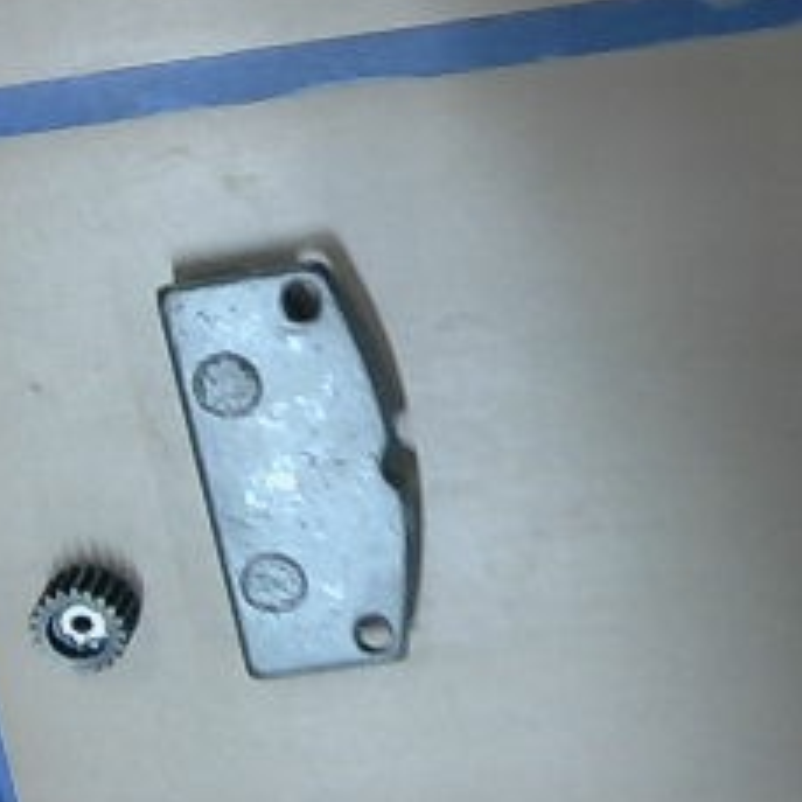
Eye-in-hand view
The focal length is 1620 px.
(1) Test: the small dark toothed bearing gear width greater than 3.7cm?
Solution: no
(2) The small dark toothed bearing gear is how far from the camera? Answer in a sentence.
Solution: The camera depth at the small dark toothed bearing gear is 34.7cm.
